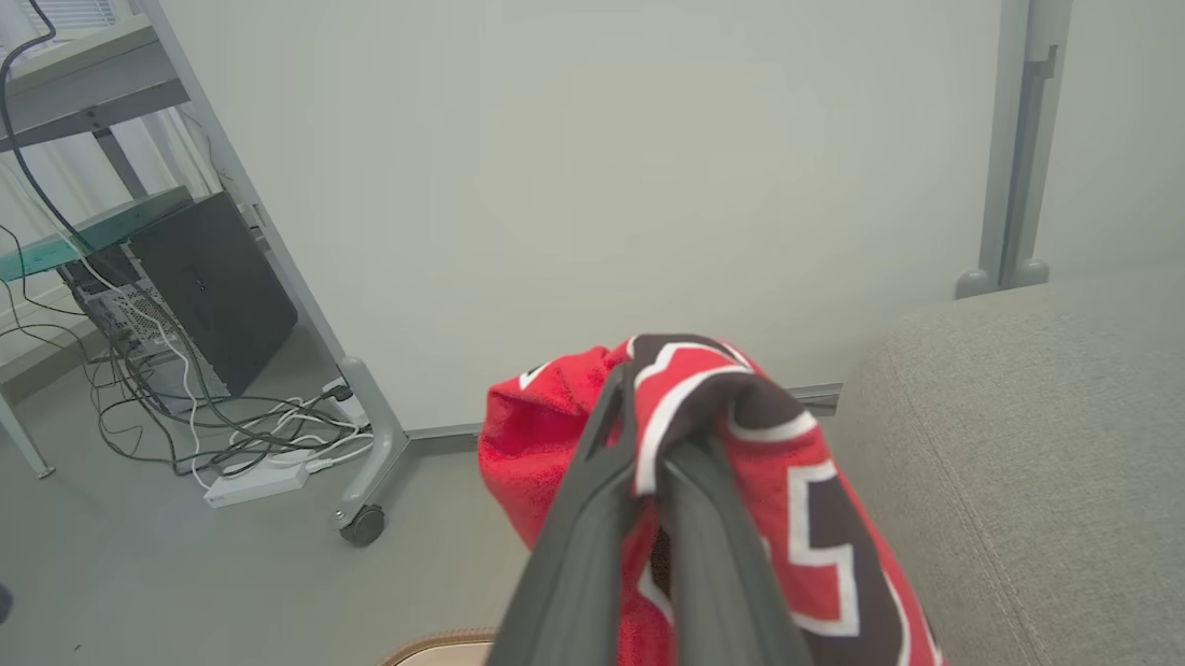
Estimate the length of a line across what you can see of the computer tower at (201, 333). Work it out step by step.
Real size ≈ 46.2 cm
Edges: (141, 227), (236, 394)
Size in the image = sqrt((236 - 141)^2 + (394 - 227)^2) = 192 px
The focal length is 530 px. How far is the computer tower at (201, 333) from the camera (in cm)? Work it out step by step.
Depth = focal length * real size / size in the image = 530 * 46.2 / 192 = 127.5 cm
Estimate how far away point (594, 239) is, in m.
0.724
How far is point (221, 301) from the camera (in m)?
1.429
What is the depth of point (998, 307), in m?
0.427
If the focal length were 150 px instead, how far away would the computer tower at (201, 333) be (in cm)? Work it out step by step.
Depth = focal length * real size / size in the image = 150 * 46.2 / 192 = 36.1 cm
